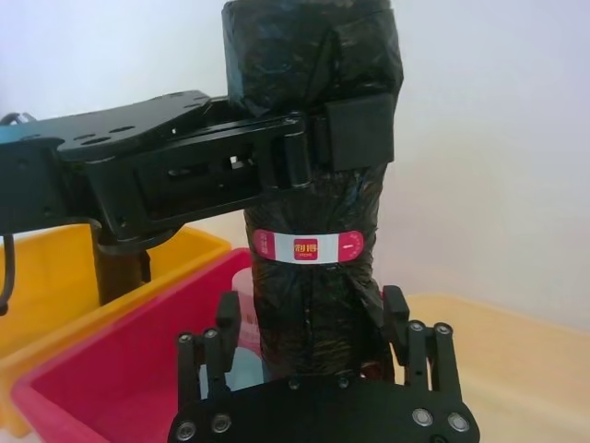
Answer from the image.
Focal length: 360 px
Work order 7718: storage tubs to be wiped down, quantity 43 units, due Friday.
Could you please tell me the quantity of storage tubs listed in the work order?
43 units
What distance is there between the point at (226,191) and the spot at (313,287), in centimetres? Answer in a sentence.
The distance separating the point at (226,191) and the spot at (313,287) is roughly 4.9 centimetres.
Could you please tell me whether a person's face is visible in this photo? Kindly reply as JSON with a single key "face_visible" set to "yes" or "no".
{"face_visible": "no"}
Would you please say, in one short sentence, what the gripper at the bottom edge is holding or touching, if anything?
The gripper does not clearly appear to be holding anything, though a black, crinkly-wrapped object is right by its fingers.
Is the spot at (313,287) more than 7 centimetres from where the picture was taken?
Yes
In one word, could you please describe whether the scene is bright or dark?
Bright
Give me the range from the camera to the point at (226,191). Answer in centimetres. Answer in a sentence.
The distance between the lens and the point at (226,191) is 9.9 centimetres.
